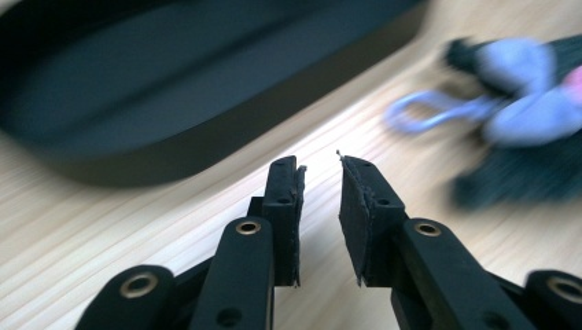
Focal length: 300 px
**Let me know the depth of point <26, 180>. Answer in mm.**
138 mm

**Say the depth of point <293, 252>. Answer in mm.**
76 mm

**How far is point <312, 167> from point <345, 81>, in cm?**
6.2 cm

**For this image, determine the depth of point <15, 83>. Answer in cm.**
16.7 cm

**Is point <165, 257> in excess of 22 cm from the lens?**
no

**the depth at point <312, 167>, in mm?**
144 mm

